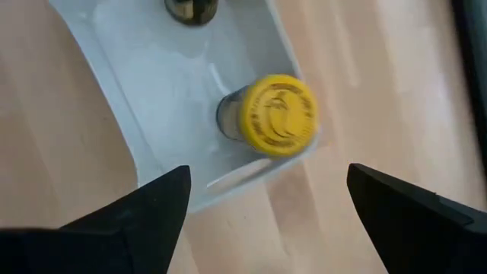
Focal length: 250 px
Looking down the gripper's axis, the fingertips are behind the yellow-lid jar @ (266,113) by 4.3 cm.
